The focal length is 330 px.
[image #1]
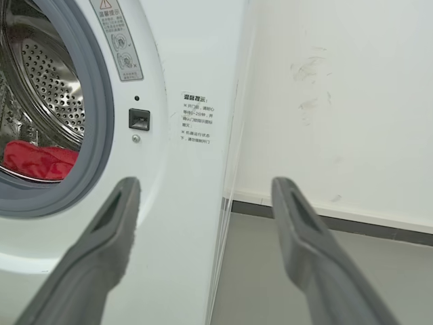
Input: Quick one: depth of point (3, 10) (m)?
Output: 0.689 m
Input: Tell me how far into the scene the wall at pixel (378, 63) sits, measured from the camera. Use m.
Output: 0.836 m
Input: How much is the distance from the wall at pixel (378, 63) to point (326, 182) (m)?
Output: 0.342 m
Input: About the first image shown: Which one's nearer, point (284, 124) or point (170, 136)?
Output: point (170, 136)
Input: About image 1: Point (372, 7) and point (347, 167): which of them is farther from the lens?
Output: point (347, 167)
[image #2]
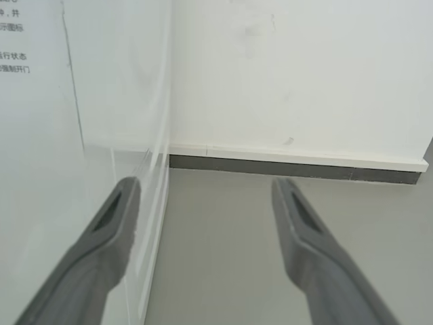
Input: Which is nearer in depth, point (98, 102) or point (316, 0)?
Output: point (98, 102)
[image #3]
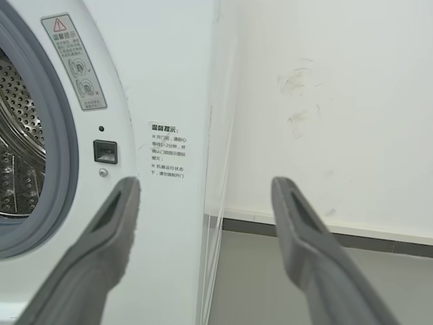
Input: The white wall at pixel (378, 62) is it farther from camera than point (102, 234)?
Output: yep
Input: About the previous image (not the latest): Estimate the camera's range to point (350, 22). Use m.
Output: 0.723 m
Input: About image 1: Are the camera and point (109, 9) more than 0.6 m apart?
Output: nope
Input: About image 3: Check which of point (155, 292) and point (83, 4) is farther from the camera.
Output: point (155, 292)
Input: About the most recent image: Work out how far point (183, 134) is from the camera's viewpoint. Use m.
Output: 0.275 m
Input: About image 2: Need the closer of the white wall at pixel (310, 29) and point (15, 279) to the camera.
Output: point (15, 279)
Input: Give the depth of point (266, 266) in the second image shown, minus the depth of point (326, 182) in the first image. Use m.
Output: -0.306 m
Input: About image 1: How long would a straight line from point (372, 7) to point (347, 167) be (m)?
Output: 0.406 m
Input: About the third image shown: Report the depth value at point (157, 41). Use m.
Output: 0.248 m
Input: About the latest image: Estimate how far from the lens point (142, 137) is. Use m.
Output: 0.280 m
